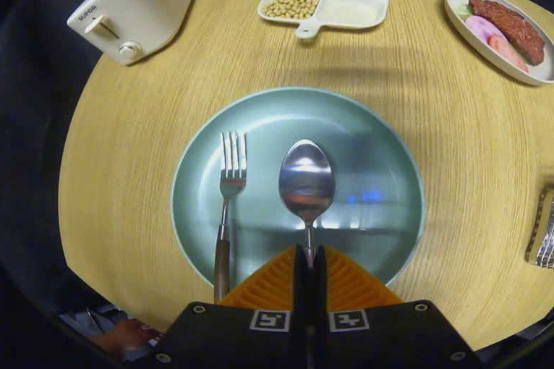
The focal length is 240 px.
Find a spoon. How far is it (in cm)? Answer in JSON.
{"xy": [307, 176], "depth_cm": 17.7}
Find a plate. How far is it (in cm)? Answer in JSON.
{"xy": [371, 223], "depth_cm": 17.9}
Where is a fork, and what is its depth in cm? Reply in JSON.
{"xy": [233, 180], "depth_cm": 19.9}
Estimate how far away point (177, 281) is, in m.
0.194
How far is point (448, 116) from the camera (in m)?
0.201
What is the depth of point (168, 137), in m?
0.235
